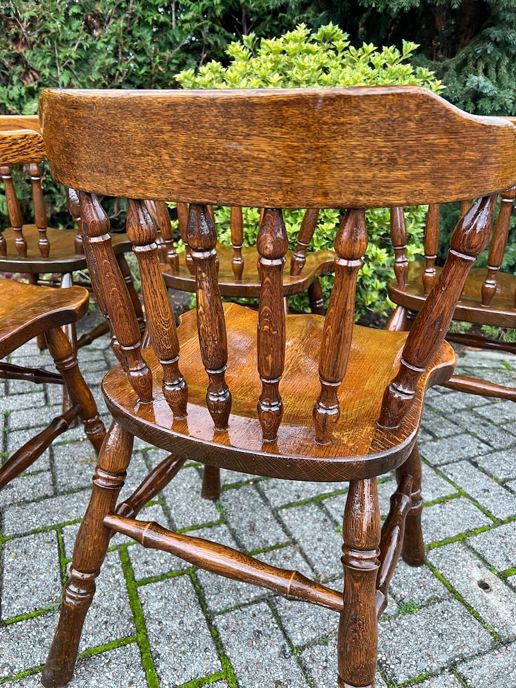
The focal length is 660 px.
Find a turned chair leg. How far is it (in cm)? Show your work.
Pixel: (75, 385)
Edges: (52, 330), (99, 450)
Apparent size = sqrt((99 - 52)**2 + (450 - 330)**2) = 129 px
Actual size ~ 24.8 cm
Distance = focal length * actual size / apparent size = 660 * 24.8 / 129 = 126.9 cm
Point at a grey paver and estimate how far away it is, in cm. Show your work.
Pixel: (315, 537)
Edges: (295, 506), (339, 575)
Apparent size = sqrt((339 - 295)**2 + (575 - 506)**2) = 82 px
Actual size ~ 15.9 cm
Distance = focal length * actual size / apparent size = 660 * 15.9 / 82 = 128.0 cm
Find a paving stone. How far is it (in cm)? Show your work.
Pixel: (239, 590)
Edges: (201, 587), (303, 557)
Apparent size = sqrt((303 - 201)**2 + (587 - 557)**2) = 106 px
Actual size ~ 18.9 cm
Distance = focal length * actual size / apparent size = 660 * 18.9 / 106 = 117.7 cm
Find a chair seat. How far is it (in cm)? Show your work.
Pixel: (295, 399)
Edges: (105, 397), (422, 405)
Apparent size = sqrt((422 - 105)**2 + (405 - 397)**2) = 317 px
Actual size ~ 42.4 cm
Distance = focal length * actual size / apparent size = 660 * 42.4 / 317 = 88.3 cm
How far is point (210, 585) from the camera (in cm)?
117.3
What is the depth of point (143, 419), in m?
0.869
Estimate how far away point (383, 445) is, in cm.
81.5
